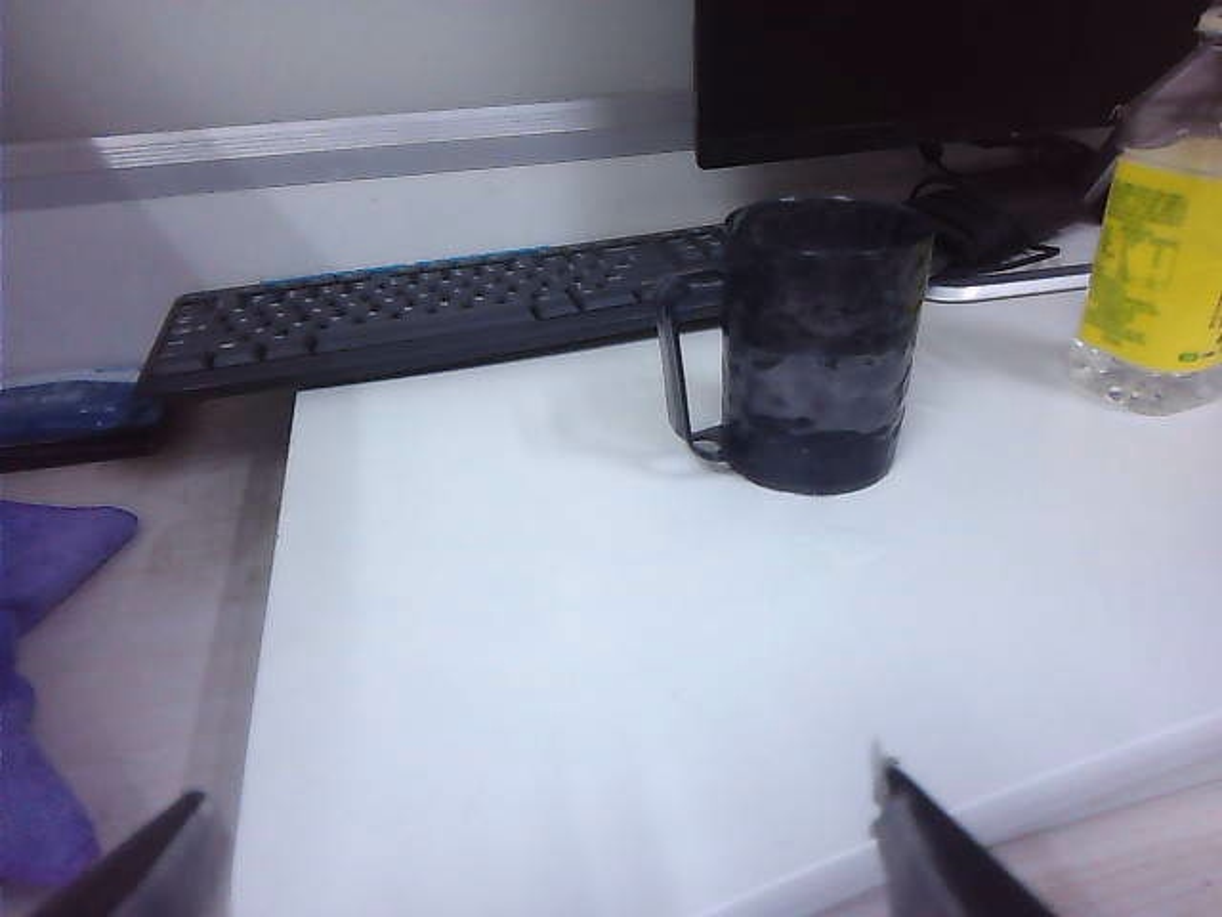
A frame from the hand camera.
- width across the cup (centimetres): 9.7
- closer: the bottle or the black keyboard: bottle
- distance camera to the purple cloth (centimetres): 38.9
